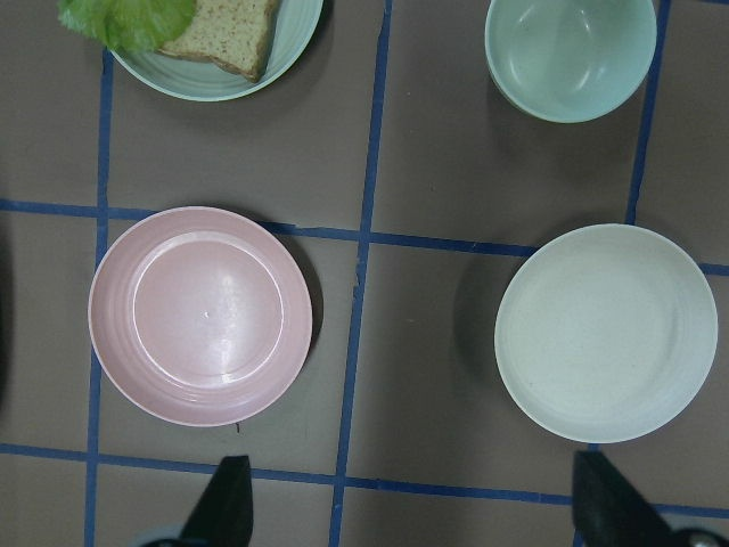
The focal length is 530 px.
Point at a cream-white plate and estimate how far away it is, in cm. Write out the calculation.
Position in the image: (606, 332)
Opposite edges: (606, 223), (606, 442)
Apparent size = 442 - 223 = 219 px
Actual size ≈ 20.3 cm
Distance from the camera = focal length * actual size / apparent size = 530 * 20.3 / 219 = 49.1 cm
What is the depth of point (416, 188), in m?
0.487
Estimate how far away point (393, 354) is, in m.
0.505
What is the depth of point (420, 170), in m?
0.485
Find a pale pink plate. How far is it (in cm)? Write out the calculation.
Position in the image: (201, 316)
Opposite edges: (88, 316), (312, 316)
Apparent size = 312 - 88 = 224 px
Actual size ≈ 20.1 cm
Distance from the camera = focal length * actual size / apparent size = 530 * 20.1 / 224 = 47.6 cm
